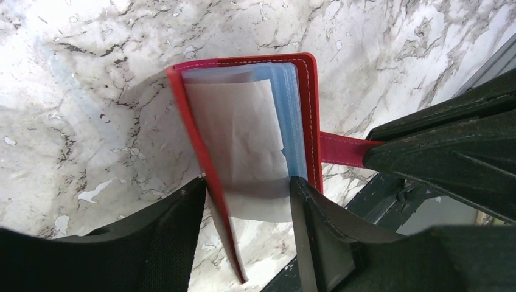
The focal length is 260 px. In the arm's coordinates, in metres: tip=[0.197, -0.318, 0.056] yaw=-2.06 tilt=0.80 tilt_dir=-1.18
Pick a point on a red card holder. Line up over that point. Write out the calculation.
Red card holder: pixel (330, 148)
Where the gripper would land: (247, 182)
Offset right in the image ≈ 0.035 m
Offset up in the image ≈ 0.021 m
Image right, in the arm's axes = (cos(yaw), sin(yaw)) = (cos(-2.06), sin(-2.06)) = (-0.470, -0.883)
Image up, in the arm's axes = (-sin(yaw), cos(yaw)) = (0.883, -0.470)
Move = offset right × image right + offset up × image up = 0.035 × (-0.470, -0.883) + 0.021 × (0.883, -0.470) = (0.002, -0.041) m
New position = tip + move = (0.197, -0.318) + (0.002, -0.041) = (0.199, -0.359) m
Distance to move = √(0.002² + (-0.041)²) = 0.041 m
Lined up before moving (within 0.02 m)? 0.041 ≥ 0.02, so no
